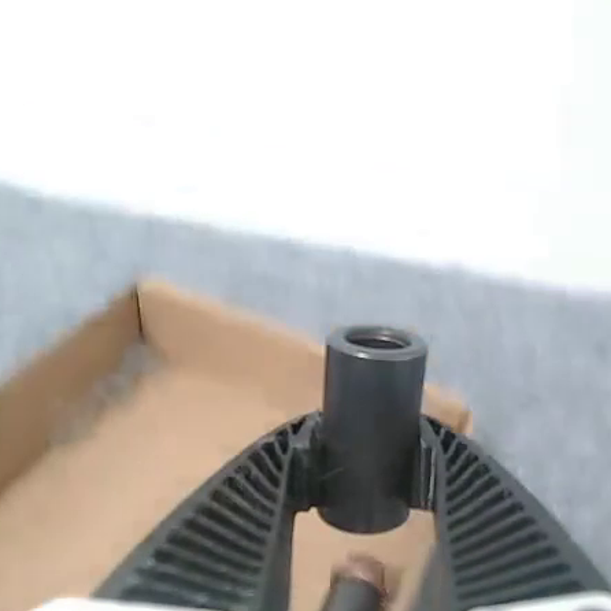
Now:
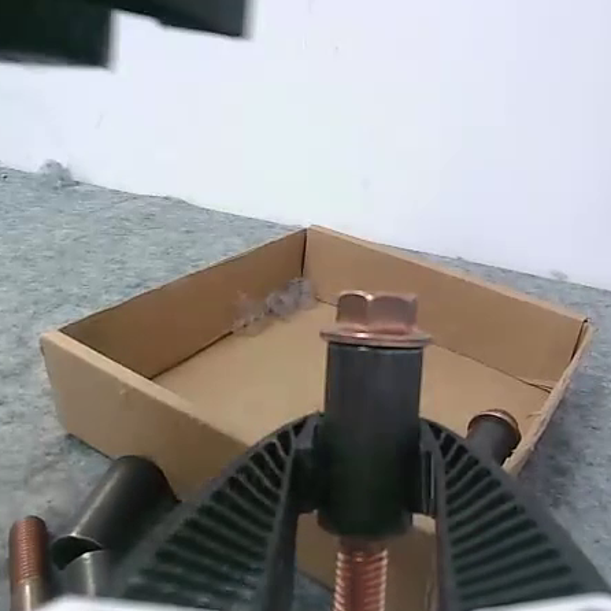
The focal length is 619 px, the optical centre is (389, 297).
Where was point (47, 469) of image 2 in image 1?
out of view
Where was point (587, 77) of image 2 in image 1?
[480, 68]
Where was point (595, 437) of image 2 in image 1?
hidden
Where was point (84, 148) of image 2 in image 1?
out of view
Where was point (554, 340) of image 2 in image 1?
hidden
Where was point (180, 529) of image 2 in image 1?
on the gripper
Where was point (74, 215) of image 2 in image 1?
out of view
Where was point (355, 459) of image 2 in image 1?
moved
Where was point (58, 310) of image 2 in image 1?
out of view
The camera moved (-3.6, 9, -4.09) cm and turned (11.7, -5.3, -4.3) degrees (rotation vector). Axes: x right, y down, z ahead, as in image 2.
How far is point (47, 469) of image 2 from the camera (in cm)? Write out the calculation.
In image 1: out of view, so can't triangulate
Depth by eye ≈ 23.9 cm
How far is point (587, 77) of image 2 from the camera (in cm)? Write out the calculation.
In image 1: (480, 68)
Lens distortion: small
Without the rotation = (480, 68) rotated by (-11.7, 5.3, 4.3) degrees = (545, 210)
Shift in y = 210 − 77 = 133 px
Pixels from centre = 210 − 297 = -87 px
Depth = (focal length × move down − pixels from centre × move ahead) ÷ shift = (619 × 9 − (-87) × (-4.09)) ÷ 133 = (5571 − 355.83) ÷ 133 = 5215.17 ÷ 133 = 39.2 cm
